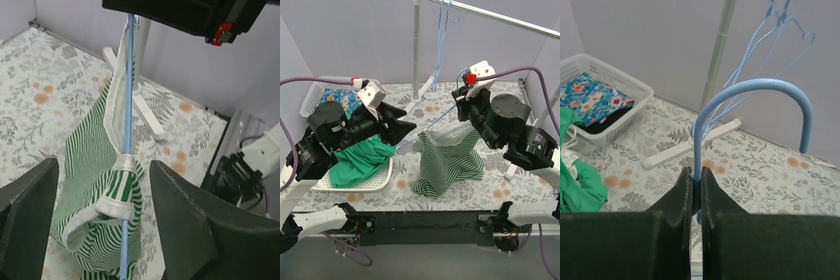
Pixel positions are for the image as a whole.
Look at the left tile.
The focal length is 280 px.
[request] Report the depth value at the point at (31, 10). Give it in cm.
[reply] 91.0 cm from the camera.
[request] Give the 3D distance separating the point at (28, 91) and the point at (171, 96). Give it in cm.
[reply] I get 41.4 cm.
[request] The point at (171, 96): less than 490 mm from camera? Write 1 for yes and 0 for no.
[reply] 0
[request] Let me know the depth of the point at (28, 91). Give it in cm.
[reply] Somewhere near 74.2 cm.
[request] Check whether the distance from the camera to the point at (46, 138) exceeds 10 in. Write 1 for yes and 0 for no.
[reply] 1
